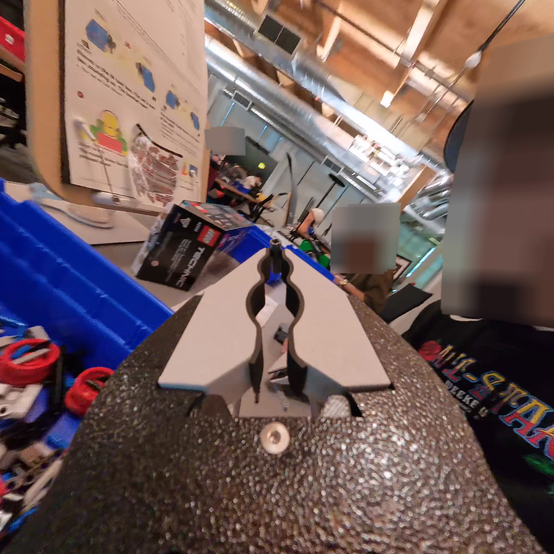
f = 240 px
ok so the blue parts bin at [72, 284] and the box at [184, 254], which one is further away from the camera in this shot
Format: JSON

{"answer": "box"}

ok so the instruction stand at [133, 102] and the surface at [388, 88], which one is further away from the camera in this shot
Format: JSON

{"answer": "surface at [388, 88]"}

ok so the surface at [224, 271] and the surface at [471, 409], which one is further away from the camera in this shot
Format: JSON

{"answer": "surface at [224, 271]"}

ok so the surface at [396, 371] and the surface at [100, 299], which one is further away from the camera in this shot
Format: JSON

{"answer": "surface at [100, 299]"}

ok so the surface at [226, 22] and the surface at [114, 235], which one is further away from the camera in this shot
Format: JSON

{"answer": "surface at [226, 22]"}

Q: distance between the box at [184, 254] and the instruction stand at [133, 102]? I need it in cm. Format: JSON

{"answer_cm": 22.6}

